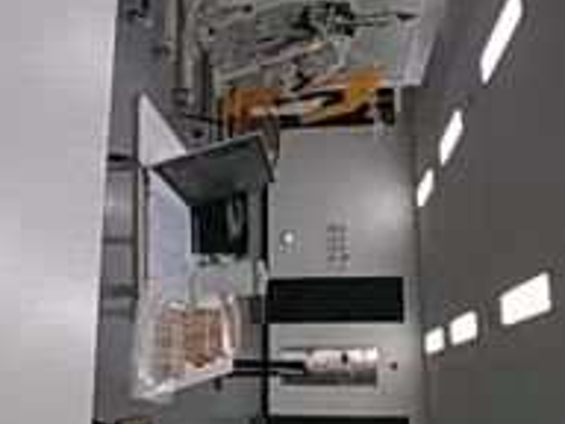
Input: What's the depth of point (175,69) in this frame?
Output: Around 462.1cm.
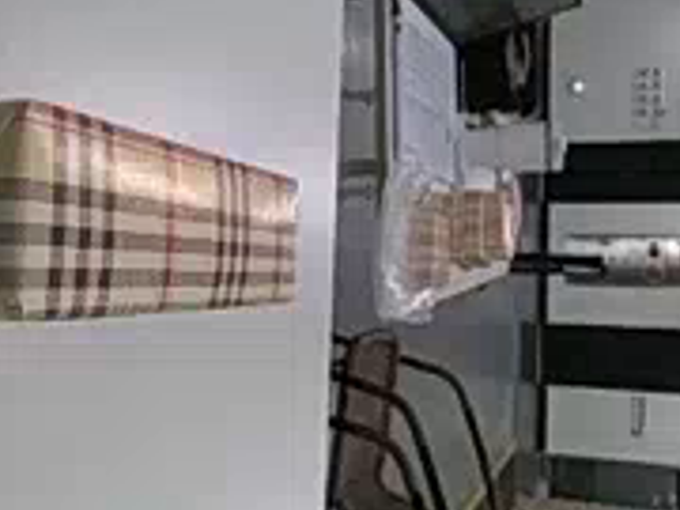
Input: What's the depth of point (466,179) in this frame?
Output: Around 155.2cm.
